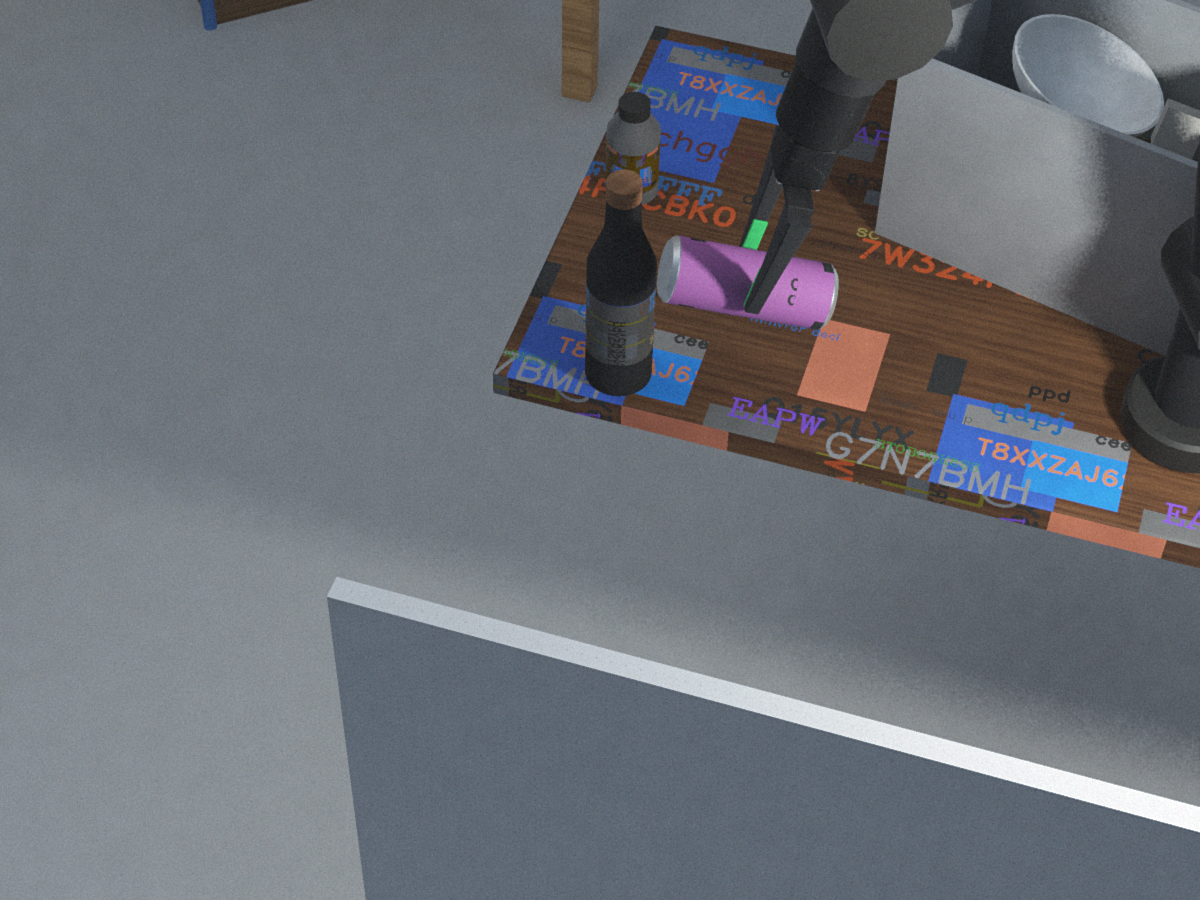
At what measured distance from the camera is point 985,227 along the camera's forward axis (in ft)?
6.832

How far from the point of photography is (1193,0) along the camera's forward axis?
376.1 cm

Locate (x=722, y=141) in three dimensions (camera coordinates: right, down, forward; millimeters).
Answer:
(120, -303, 2244)

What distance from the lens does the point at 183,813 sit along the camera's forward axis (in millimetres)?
2739

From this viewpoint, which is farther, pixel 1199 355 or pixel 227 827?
pixel 227 827

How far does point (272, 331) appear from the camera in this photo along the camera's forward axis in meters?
3.250

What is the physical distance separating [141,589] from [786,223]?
151.6 cm

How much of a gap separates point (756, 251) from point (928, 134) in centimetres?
34.7

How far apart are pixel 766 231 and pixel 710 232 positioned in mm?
53

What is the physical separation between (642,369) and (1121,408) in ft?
1.391

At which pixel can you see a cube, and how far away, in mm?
(1177, 129), 1977 mm

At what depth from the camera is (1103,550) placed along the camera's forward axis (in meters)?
3.018

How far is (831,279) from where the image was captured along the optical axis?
177.1cm

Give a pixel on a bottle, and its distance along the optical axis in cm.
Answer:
[635,142], 212.4 cm

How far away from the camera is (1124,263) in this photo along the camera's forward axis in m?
2.020

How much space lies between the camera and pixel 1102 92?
209.1 cm

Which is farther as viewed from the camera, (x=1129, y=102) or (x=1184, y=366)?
(x=1129, y=102)

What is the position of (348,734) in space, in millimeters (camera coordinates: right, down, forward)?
(-208, 236, 1891)

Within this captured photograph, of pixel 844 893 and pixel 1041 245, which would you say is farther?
pixel 1041 245
